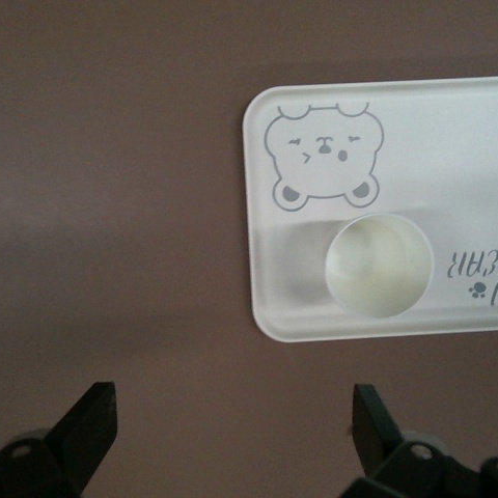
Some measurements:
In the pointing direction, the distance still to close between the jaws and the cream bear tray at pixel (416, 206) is 7.9 inches.
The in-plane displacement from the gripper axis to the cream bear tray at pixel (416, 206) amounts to 5.9 inches to the right and 3.4 inches up.
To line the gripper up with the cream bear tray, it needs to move 5.9 inches to the right.
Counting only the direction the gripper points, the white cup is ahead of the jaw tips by 8.0 inches.
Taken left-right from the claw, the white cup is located 4.6 inches to the right.
